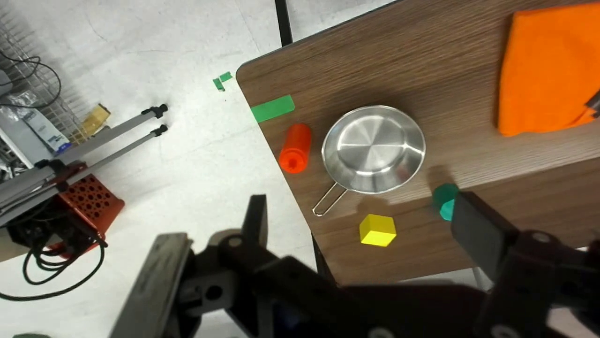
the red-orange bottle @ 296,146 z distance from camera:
16.1 inches
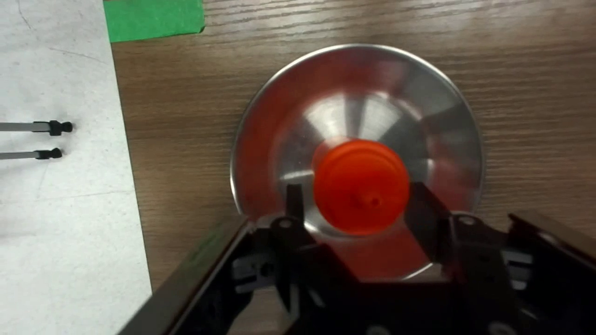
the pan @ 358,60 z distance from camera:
7.3 inches
